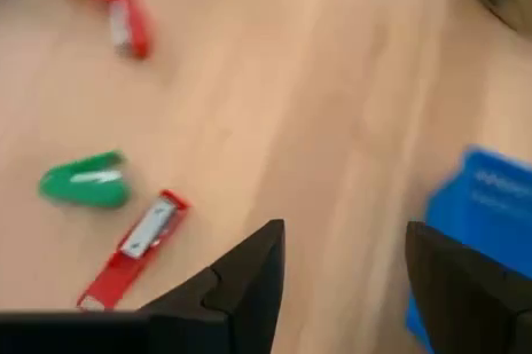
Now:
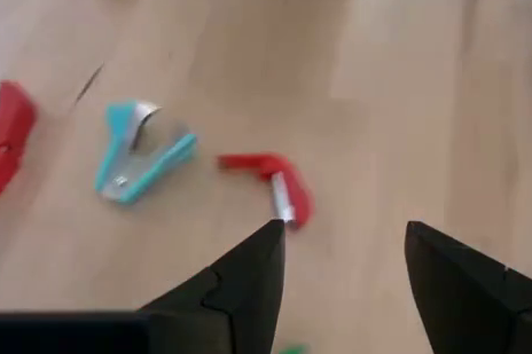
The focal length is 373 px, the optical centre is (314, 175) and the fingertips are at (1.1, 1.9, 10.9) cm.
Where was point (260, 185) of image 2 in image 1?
[98, 7]
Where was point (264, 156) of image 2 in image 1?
out of view
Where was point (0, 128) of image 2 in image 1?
out of view
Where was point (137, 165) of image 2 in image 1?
out of view
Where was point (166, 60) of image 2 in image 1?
out of view
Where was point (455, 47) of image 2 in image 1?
out of view
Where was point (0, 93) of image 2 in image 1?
out of view
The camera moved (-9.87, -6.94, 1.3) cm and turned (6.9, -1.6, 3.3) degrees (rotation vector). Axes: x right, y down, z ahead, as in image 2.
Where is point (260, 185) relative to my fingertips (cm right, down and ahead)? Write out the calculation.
Same point in image 1: (98, 7)
Lens distortion: small
Corrected for the turn = (98, 7) rotated by (-6.9, 1.6, -3.3) degrees = (113, 72)
Disparity in x = 113 - 260 = -147 px
Pixels from centre = 113 - 314 = -201 px
Depth = (focal length · move right - pixels from centre · move ahead) / disparity = (373 · (-9.87) - (-201) · 1.3) / (-147) = (-3681.51 - (-261.3)) / (-147) = -3420.21 / (-147) = 23.3 cm
Right of the camera = (x - centre x) · depth / focal length = (260 - 314) · 23.3 / 373 = -3.4 cm
Down from the camera = (y - centre y) · depth / focal length = (185 - 175) · 23.3 / 373 = 0.6 cm
Offset = (right, down, depth) - fingertips = (-3.4, 0.6, 23.3) - (1.1, 1.9, 10.9) = (-4.5, -1.3, 12.4) cm
Would the fingertips close on that exact spot? no
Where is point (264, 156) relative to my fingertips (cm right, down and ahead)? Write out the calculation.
Same point in image 1: out of view, so can't triangulate
Depth ≈ 21.7 cm
Right of the camera = (x - centre x) · depth / focal length = (264 - 314) · 21.7 / 373 = -2.9 cm
Down from the camera = (y - centre y) · depth / focal length = (156 - 175) · 21.7 / 373 = -1.1 cm
Offset = (right, down, depth) - fingertips = (-2.9, -1.1, 21.7) - (1.1, 1.9, 10.9) = (-4.0, -3.0, 10.8) cm
Would the fingertips close on that exact spot? no
